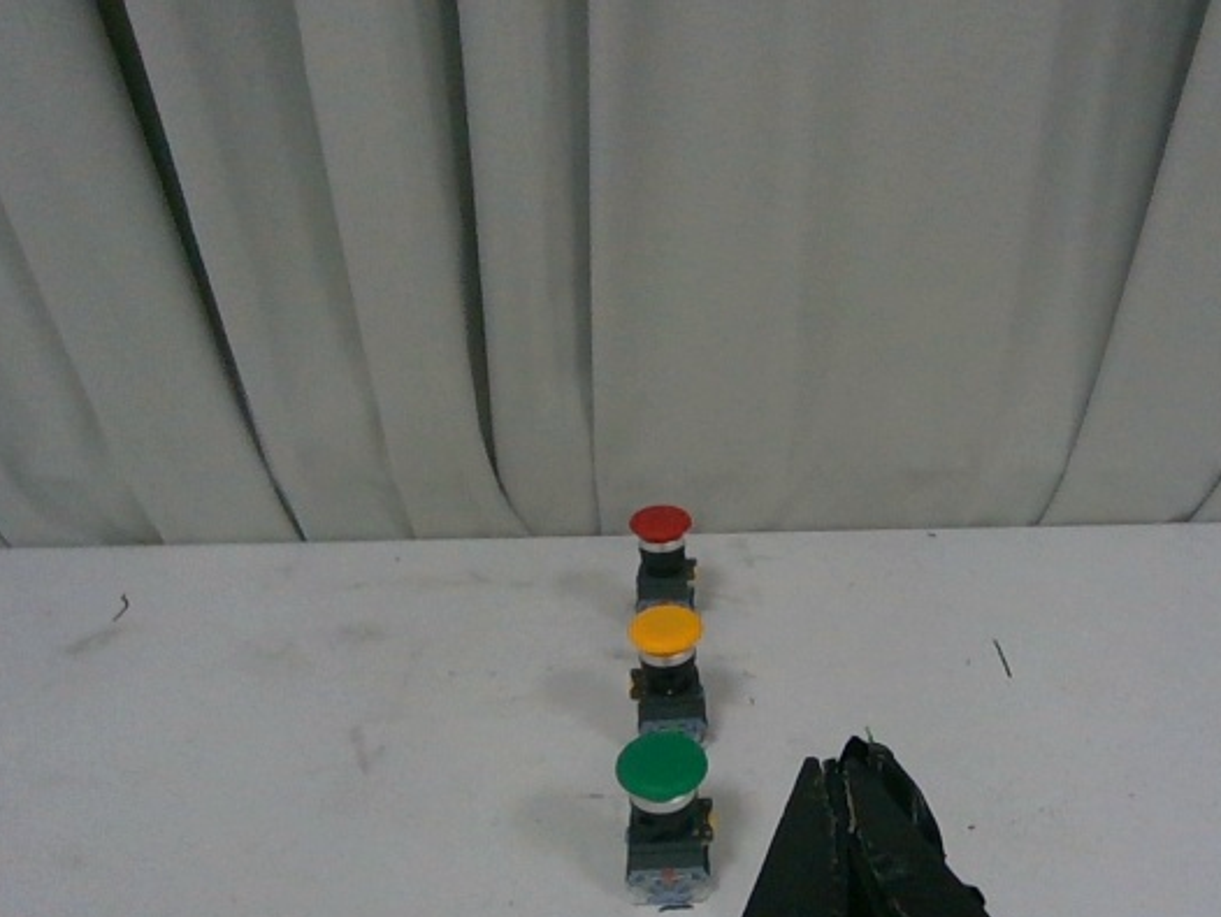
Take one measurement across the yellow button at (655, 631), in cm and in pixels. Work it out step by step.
True size ≈ 3.8 cm
Edge pixels: (630, 631), (702, 631)
Apparent size = 702 − 630 = 72 px
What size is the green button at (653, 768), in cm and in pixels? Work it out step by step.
True size ≈ 3.8 cm
Edge pixels: (618, 780), (704, 752)
Apparent size = √((704 − 618)² + (780 − 752)²) = 90 px
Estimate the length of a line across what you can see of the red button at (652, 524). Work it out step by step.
True size ≈ 3.7 cm
Edge pixels: (630, 524), (690, 524)
Apparent size = 690 − 630 = 60 px
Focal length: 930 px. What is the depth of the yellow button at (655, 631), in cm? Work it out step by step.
Distance = focal length × true size / apparent size = 930 × 3.8 / 72 = 49.1 cm
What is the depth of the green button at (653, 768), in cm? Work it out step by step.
Distance = focal length × true size / apparent size = 930 × 3.8 / 90 = 39.3 cm
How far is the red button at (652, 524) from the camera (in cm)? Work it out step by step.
Distance = focal length × true size / apparent size = 930 × 3.7 / 60 = 57.4 cm
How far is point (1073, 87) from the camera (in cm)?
52.9
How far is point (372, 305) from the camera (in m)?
0.582
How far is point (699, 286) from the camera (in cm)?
58.4
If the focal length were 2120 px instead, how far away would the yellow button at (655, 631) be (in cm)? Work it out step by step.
Distance = focal length × true size / apparent size = 2120 × 3.8 / 72 = 111.9 cm
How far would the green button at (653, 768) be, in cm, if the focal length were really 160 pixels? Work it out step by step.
Distance = focal length × true size / apparent size = 160 × 3.8 / 90 = 6.8 cm
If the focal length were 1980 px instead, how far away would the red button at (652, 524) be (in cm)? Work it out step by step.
Distance = focal length × true size / apparent size = 1980 × 3.7 / 60 = 122.1 cm
